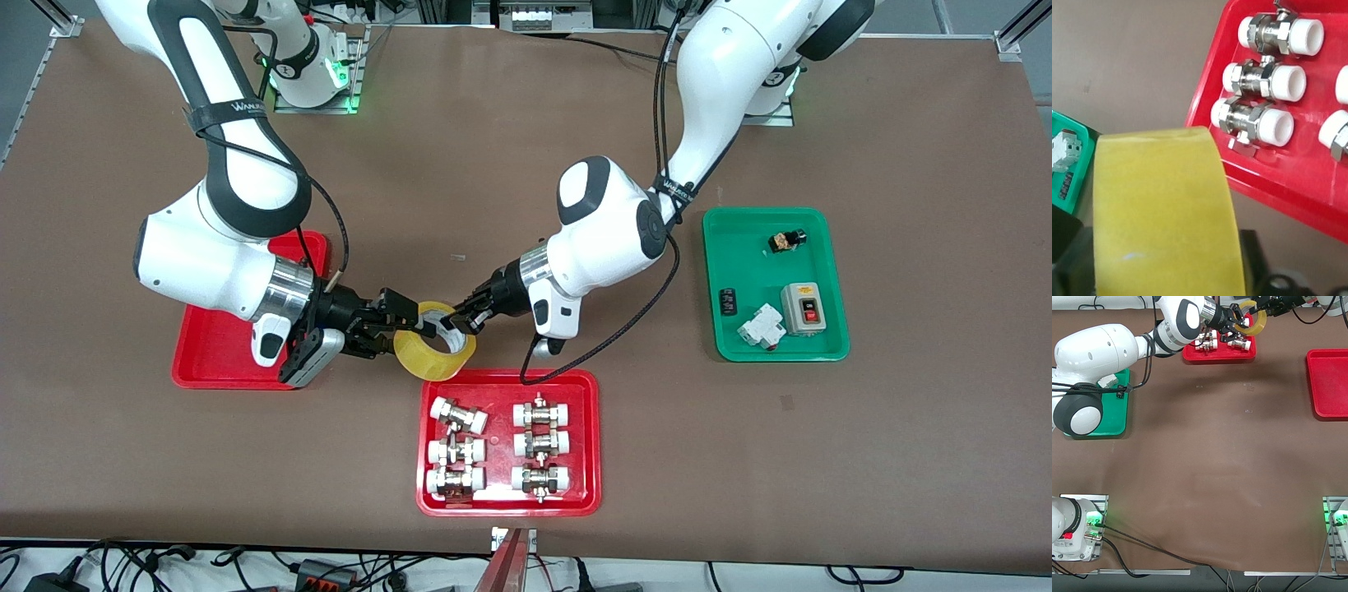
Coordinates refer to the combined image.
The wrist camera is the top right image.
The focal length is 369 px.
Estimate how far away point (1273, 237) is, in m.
0.423
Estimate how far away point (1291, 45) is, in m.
0.429
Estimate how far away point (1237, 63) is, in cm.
47.1
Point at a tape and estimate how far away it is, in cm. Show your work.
Location: (1164, 226)
Opposite edges: (1094, 240), (1238, 231)
Size in pixels = √((1238 − 1094)² + (240 − 231)²) = 144 px
Physical size ≈ 5.0 cm
Depth = focal length × physical size ÷ size in pixels = 369 × 5.0 ÷ 144 = 12.8 cm
